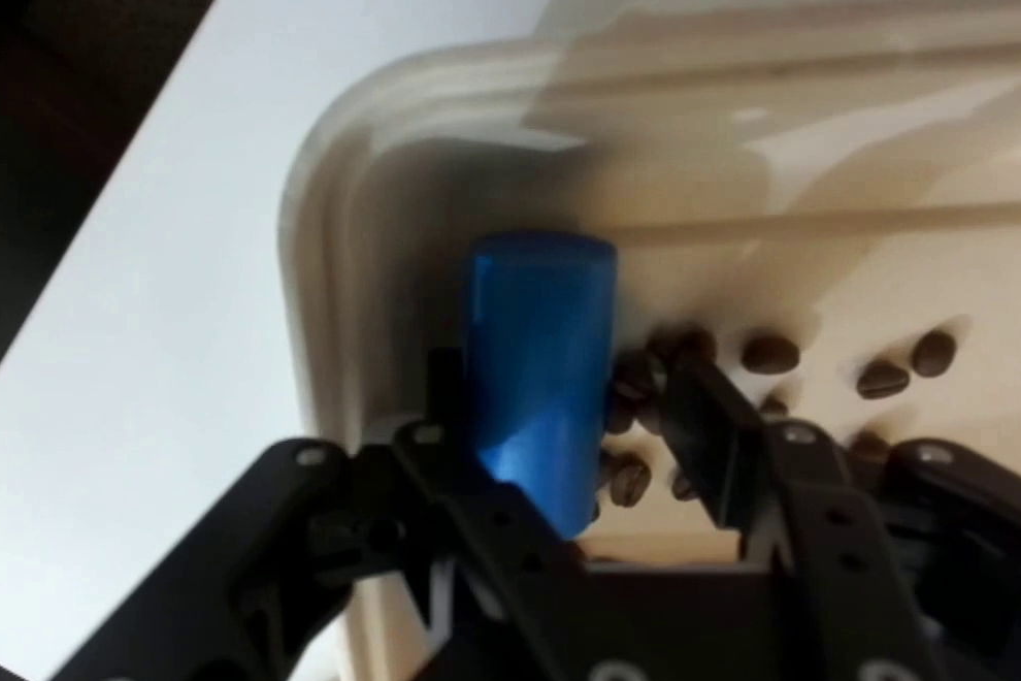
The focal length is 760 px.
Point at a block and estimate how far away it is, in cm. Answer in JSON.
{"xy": [540, 343], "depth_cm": 14.3}
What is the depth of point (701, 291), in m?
0.165
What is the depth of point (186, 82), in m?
0.160
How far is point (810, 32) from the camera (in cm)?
14.8
